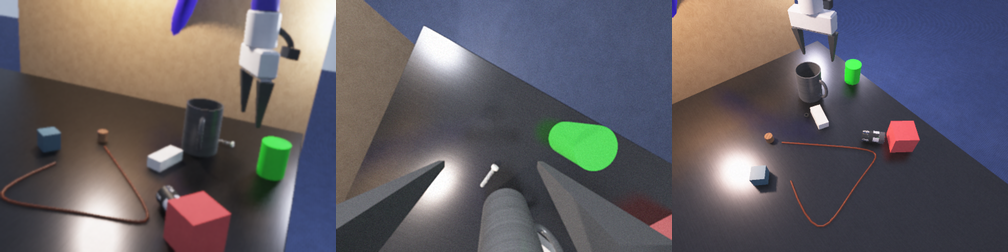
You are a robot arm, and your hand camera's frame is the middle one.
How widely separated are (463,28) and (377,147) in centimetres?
84.6

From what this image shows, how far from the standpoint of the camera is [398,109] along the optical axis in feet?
0.626

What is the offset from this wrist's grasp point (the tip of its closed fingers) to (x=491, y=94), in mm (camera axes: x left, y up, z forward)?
(5, 93, 58)

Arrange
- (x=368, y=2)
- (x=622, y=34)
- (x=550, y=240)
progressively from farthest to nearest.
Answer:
(x=622, y=34), (x=368, y=2), (x=550, y=240)

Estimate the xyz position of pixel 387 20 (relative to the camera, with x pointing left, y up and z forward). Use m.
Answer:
(0.669, 0.612, 0.730)

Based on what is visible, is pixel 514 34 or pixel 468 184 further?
pixel 514 34

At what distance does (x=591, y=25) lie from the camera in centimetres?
81.9

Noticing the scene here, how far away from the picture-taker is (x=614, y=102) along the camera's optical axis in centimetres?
88.2

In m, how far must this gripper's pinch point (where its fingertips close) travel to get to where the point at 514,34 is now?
0.897

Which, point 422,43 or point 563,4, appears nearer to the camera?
point 422,43

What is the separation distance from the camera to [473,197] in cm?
21.3

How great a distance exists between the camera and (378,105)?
37.7 cm

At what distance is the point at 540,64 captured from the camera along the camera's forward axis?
0.819 meters

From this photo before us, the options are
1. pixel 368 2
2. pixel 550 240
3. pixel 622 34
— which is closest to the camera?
pixel 550 240

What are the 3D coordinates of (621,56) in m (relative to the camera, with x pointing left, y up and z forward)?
(-0.792, 0.468, 0.854)

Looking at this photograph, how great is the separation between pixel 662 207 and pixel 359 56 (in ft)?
2.271

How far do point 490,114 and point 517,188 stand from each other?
0.445ft

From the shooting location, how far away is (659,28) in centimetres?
85.4

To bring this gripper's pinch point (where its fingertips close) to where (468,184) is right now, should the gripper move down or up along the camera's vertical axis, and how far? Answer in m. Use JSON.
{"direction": "down", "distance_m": 0.055}

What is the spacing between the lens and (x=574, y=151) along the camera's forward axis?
147mm

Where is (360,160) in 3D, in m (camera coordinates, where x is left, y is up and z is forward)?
(0.463, -0.111, 0.406)

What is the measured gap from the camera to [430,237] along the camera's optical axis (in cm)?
21.4

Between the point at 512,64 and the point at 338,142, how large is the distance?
2.636ft

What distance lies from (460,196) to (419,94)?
0.174 metres

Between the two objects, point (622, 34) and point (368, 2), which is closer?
point (368, 2)

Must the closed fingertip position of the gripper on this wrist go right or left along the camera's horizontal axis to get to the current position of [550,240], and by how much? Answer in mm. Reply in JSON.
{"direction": "right", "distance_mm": 81}

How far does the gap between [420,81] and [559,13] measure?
3.293 feet
